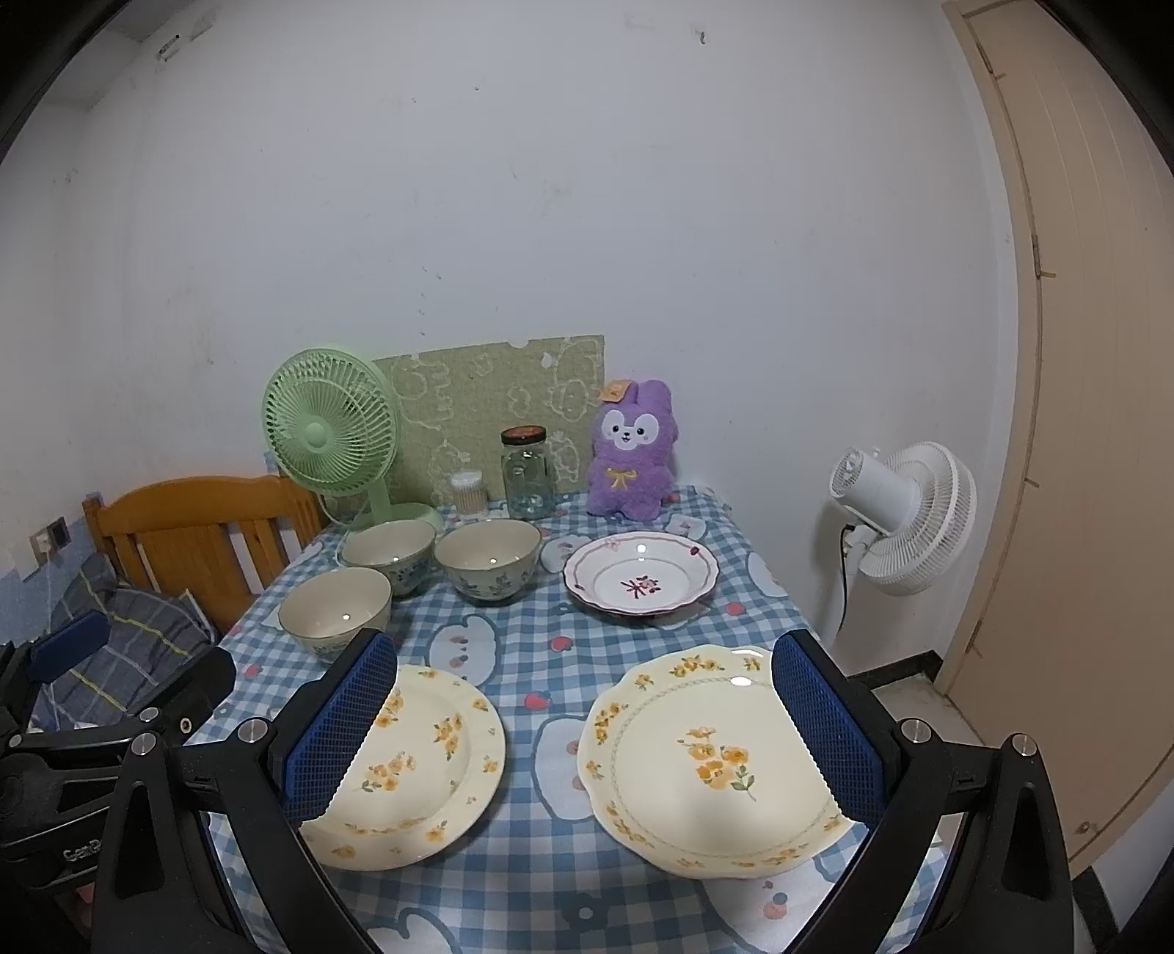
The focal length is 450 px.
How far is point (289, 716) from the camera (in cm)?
6.8
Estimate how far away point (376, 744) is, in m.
0.311
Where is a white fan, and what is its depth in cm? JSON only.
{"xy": [915, 501], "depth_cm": 62.4}
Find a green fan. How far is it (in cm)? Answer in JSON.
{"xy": [328, 405], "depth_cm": 50.8}
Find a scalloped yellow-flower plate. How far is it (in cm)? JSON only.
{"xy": [698, 773], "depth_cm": 27.9}
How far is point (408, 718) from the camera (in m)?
0.337
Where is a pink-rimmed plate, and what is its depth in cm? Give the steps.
Position in the image: (629, 574)
Edge pixels: (563, 573), (717, 573)
Span in pixels = 717 - 563 = 154 px
Physical span ~ 17.4 cm
Distance = focal length * physical span / span in pixels = 450 * 17.4 / 154 = 50.8 cm
